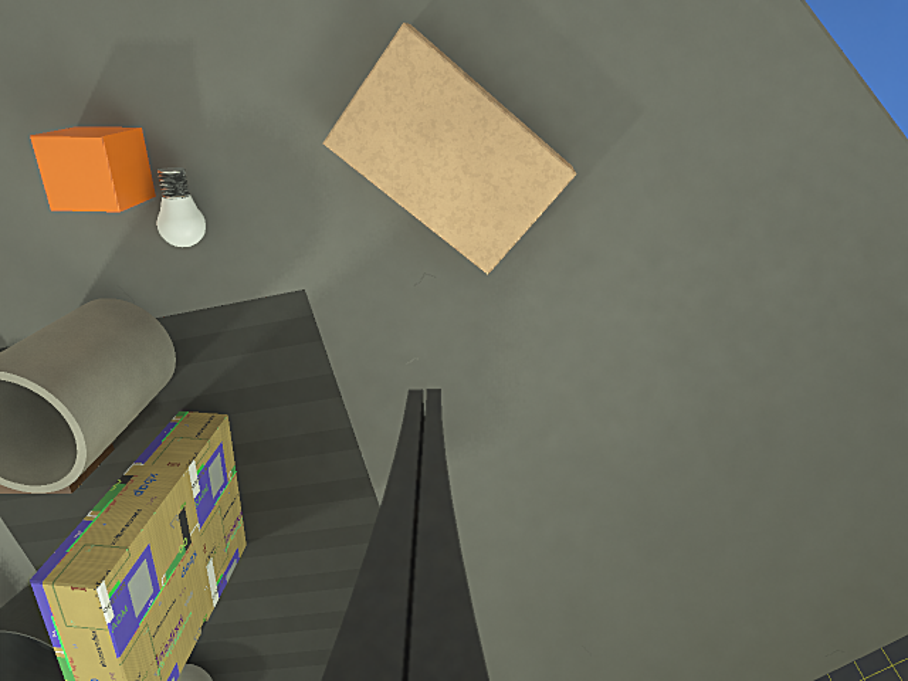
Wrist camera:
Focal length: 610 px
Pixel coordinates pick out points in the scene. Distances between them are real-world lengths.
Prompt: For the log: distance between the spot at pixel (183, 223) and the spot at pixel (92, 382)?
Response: 80 millimeters.

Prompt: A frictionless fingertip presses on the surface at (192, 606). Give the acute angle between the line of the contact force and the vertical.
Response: 90 degrees.

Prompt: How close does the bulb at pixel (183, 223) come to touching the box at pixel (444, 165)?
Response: 69 millimeters.

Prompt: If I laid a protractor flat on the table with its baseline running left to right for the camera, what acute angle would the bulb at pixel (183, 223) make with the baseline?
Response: 90 degrees.

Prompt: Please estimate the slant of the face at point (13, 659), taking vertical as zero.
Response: 7 degrees.

